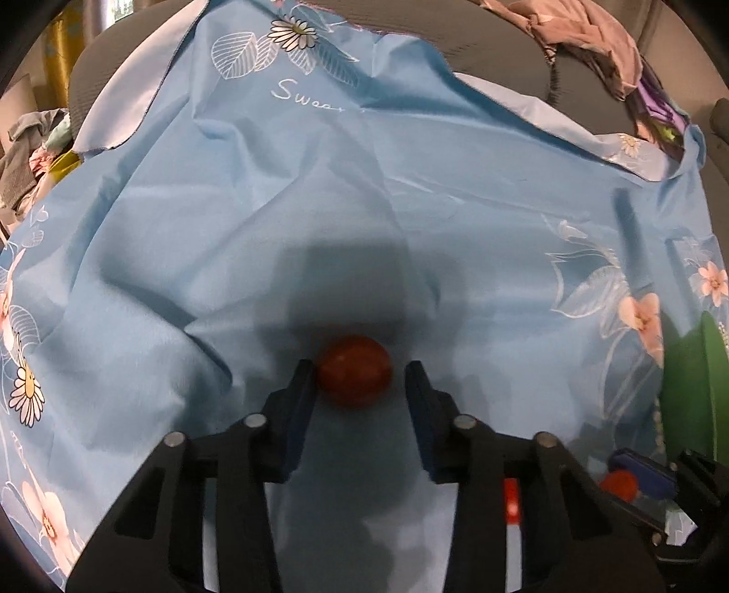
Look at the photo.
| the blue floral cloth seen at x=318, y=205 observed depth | 14.1 centimetres |
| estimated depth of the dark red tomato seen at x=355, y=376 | 10.3 centimetres |
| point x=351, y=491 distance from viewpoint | 10.3 centimetres |
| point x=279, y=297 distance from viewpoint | 11.4 centimetres |
